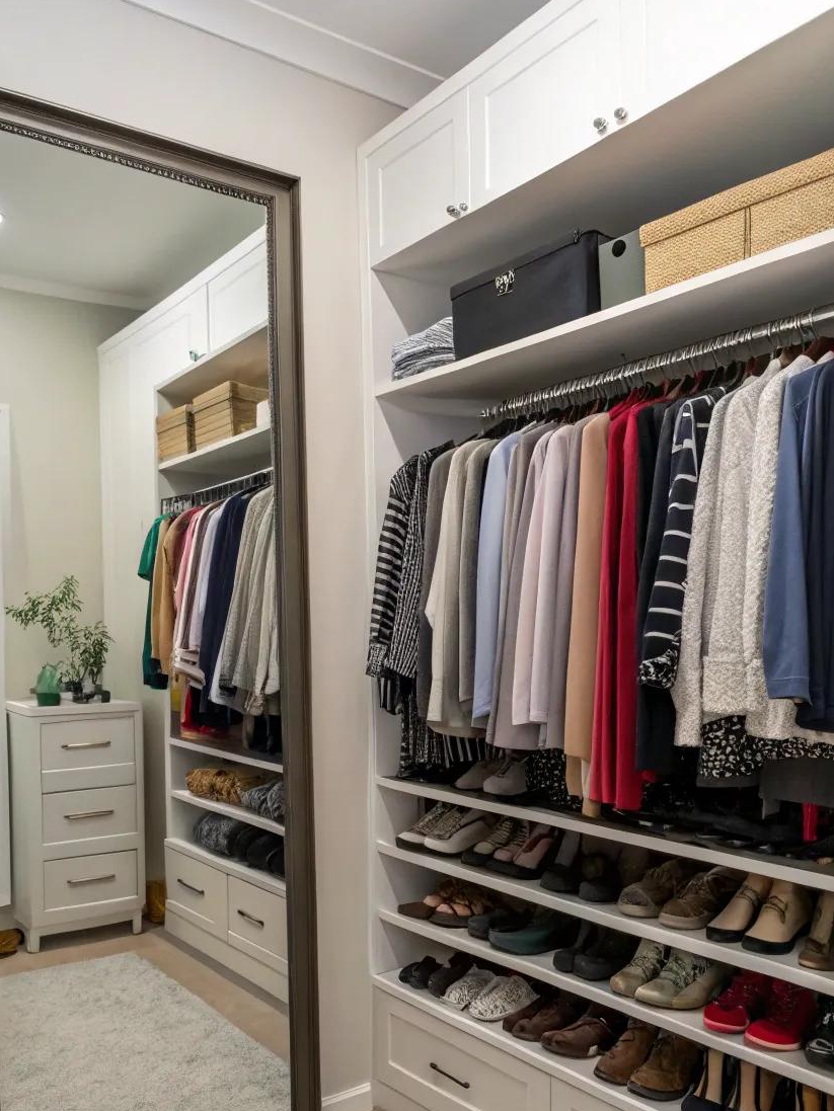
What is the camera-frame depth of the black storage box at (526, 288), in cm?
207.6
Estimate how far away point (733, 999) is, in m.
1.809
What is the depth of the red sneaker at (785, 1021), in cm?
171.9
